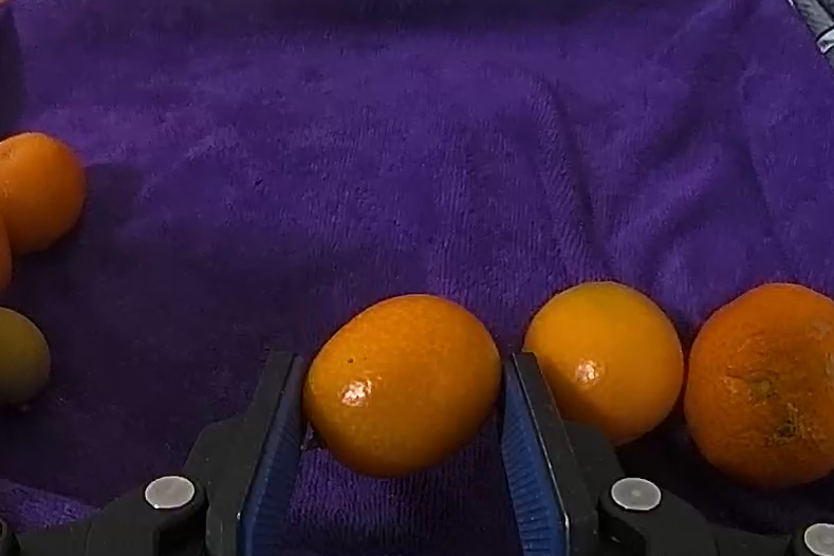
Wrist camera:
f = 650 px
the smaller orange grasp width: 1.3 inches
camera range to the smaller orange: 4.1 inches
